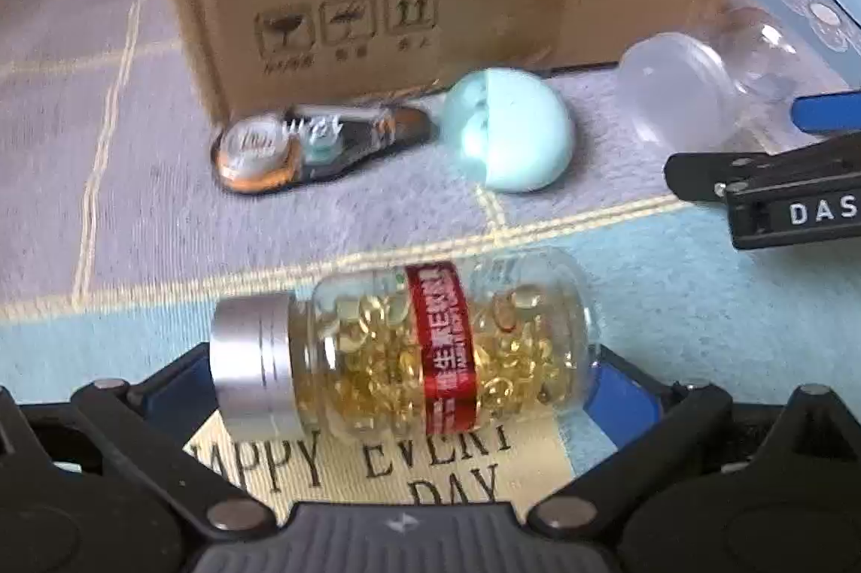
3D dist the cardboard box at column 380, row 12 to the pill bottle at column 435, row 348 - 13.3 cm
the cardboard box depth - 20.1 cm
the pill bottle at column 435, row 348 breadth - 4.0 cm
camera depth of the pill bottle at column 435, row 348 - 12.0 cm
